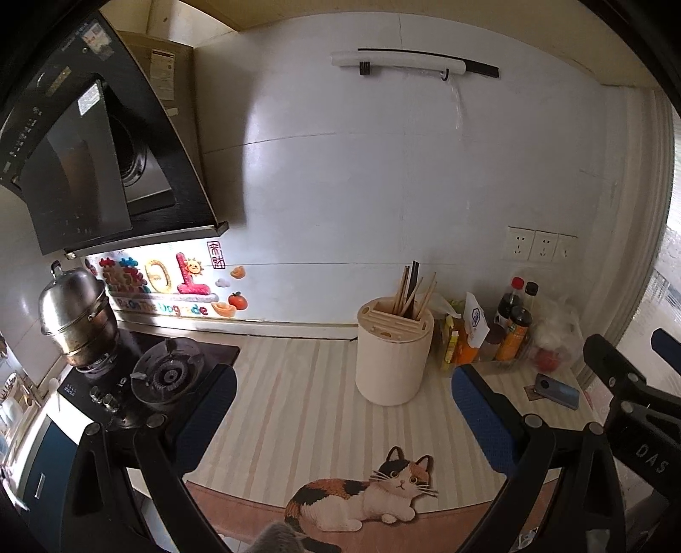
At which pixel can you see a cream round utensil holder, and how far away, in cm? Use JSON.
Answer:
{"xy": [393, 354], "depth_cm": 43.1}

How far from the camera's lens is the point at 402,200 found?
0.507 metres

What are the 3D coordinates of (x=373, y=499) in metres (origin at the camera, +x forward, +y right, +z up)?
(0.344, 0.052, -0.369)

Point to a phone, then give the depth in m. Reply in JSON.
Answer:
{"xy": [557, 390], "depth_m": 0.469}

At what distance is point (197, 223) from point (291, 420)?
46.0cm

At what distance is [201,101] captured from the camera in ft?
1.294

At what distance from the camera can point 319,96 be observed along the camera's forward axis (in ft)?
1.307

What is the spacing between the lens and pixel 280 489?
360 millimetres

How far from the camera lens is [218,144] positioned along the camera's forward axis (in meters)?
0.455

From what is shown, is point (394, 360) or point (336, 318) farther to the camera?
point (336, 318)

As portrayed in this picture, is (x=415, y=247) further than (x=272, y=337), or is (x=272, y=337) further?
(x=272, y=337)

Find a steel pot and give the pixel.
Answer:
[76, 315]

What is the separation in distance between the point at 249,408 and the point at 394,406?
323 millimetres

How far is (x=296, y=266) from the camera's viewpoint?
2.004ft

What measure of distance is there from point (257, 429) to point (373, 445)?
0.796 ft

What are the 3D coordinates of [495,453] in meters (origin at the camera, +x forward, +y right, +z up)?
(0.068, 0.055, -0.059)

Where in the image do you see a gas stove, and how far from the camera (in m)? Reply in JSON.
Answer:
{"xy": [165, 374], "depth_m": 0.552}

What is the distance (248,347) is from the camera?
26.93 inches

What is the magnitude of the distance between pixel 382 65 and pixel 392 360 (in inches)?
21.29

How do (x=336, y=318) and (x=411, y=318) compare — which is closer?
(x=411, y=318)

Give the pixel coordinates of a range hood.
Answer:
(85,149)

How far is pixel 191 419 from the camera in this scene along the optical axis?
7.0 cm
